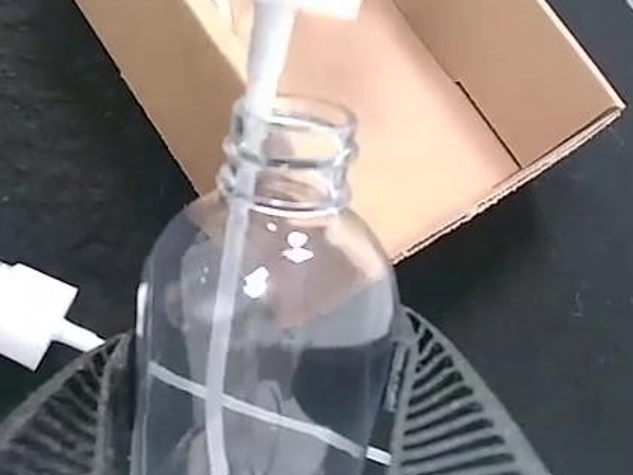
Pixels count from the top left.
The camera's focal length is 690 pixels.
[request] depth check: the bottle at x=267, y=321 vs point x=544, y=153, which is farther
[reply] Probably point x=544, y=153.
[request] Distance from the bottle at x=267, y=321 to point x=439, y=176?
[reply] Best guess: 18.8 centimetres.
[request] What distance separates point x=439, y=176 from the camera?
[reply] Close to 27.5 centimetres.
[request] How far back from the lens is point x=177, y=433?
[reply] Approximately 10.7 centimetres.
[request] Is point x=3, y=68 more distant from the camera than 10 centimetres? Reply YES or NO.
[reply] YES
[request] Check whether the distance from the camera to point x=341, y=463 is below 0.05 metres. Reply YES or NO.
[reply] NO
